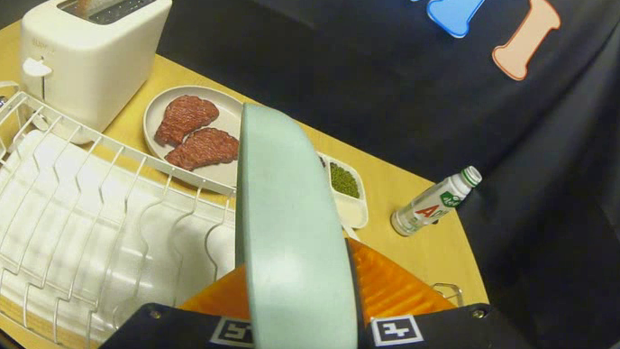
How far away does the spot at (285,78) sit from the point where this was shot? It's roughly 66.4 centimeters from the lens.
The bottle near (436,202) or the white toaster near (93,53): which one is farther away from the camera? The bottle lies farther out.
Work out how far the wooden table near (423,243) is from the camera's viewpoint. The camera is 56.7 centimeters from the wooden table near (423,243).
